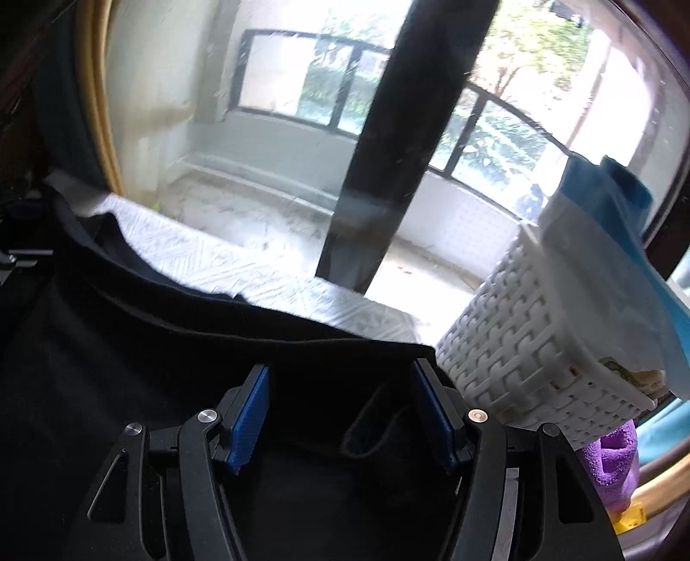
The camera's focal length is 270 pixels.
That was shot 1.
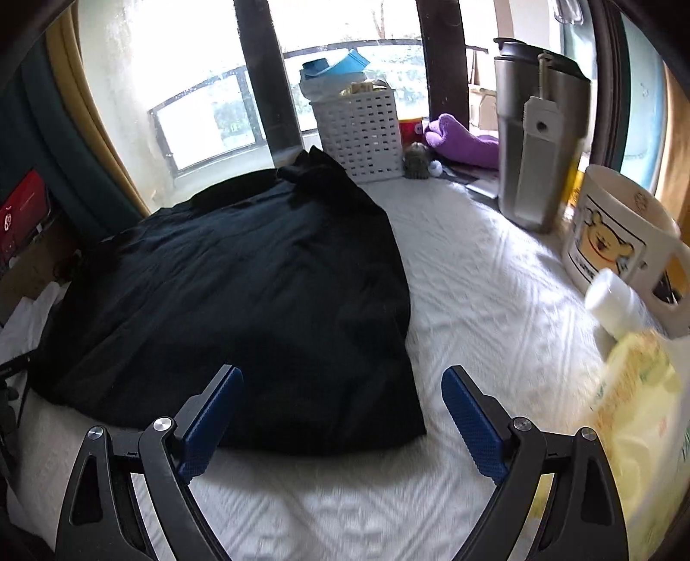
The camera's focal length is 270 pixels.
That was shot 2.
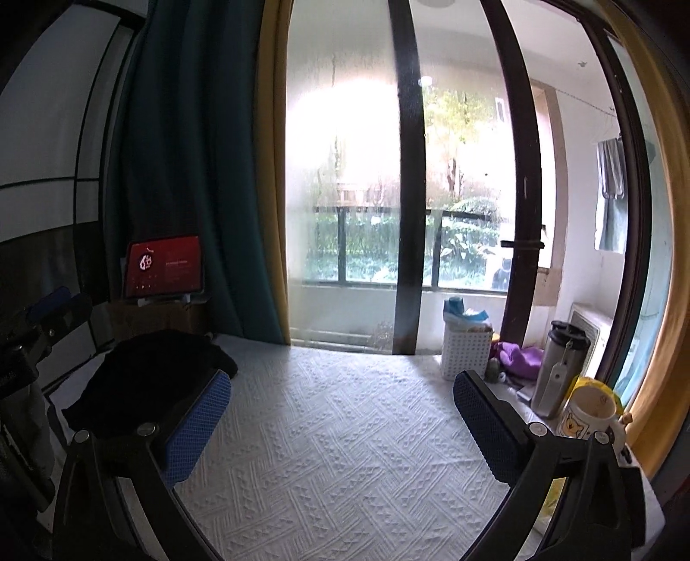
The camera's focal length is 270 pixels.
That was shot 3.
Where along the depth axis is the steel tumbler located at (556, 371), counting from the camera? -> The depth is 32.5 cm.
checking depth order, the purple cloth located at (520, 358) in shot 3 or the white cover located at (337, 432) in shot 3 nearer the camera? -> It looks like the white cover is nearer.
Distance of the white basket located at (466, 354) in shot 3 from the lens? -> I'd say 48.6 cm.
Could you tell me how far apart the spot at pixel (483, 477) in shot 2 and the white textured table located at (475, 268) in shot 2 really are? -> I get 14.5 cm.
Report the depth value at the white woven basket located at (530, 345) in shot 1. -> 8.5 cm, roughly.
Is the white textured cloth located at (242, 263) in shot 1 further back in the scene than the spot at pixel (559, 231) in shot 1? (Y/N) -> Y
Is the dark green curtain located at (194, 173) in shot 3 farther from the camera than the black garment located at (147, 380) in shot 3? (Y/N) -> Y
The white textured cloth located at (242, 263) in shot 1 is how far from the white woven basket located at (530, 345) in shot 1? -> Approximately 20.1 cm.
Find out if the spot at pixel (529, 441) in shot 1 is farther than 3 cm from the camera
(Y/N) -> Y
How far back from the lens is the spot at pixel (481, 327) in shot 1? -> Roughly 13.2 cm.
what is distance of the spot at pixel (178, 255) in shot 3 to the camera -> Looks like 61.0 cm.
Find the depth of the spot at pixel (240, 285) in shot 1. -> The spot at pixel (240, 285) in shot 1 sits about 18.8 cm away.
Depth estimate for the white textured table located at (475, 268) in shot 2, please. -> Approximately 18.4 cm.
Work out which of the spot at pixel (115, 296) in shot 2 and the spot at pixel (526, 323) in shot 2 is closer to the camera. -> That would be the spot at pixel (526, 323) in shot 2.
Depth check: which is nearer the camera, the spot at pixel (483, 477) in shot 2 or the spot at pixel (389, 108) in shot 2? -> The spot at pixel (483, 477) in shot 2, by the look of it.
